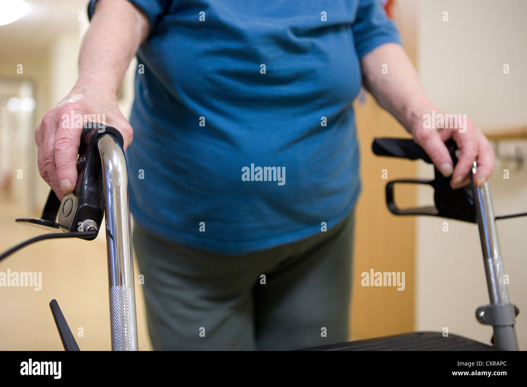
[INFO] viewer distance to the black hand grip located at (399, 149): 1.10 metres.
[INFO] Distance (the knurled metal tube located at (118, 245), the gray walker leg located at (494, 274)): 0.61 metres.
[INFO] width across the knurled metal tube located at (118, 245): 0.03 metres.
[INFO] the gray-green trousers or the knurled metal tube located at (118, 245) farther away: The gray-green trousers.
